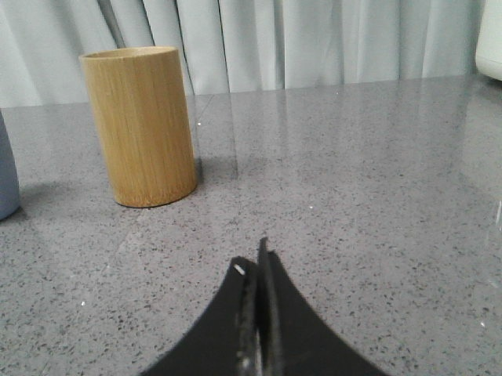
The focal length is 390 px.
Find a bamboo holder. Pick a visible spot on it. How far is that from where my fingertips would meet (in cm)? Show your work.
Where the fingertips would meet: pixel (258, 284), depth ~ 11.7 cm
Bamboo holder: pixel (135, 84), depth ~ 30.1 cm
Ahead = object depth - fingertip depth = 30.1 - 11.7 = 18.4 cm
Right of the fingertips ~ -9.1 cm
Down from the fingertips ~ -10.5 cm
Distance = sqrt(ahead**2 + right**2 + down**2) = sqrt(18.4**2 + (-9.1)**2 + (-10.5)**2) = 23.1 cm
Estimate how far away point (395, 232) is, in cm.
27.8
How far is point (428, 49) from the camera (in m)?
0.687
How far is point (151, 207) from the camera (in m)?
0.346
